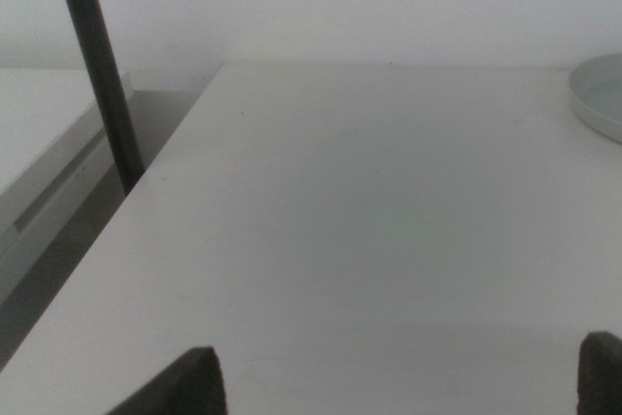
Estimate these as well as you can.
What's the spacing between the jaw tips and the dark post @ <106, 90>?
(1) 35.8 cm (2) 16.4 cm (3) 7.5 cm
(1) 35.8 cm
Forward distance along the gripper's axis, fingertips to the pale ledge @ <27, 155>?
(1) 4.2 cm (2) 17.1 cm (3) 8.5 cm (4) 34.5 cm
(4) 34.5 cm
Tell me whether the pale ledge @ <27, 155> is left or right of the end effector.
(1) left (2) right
(1) left
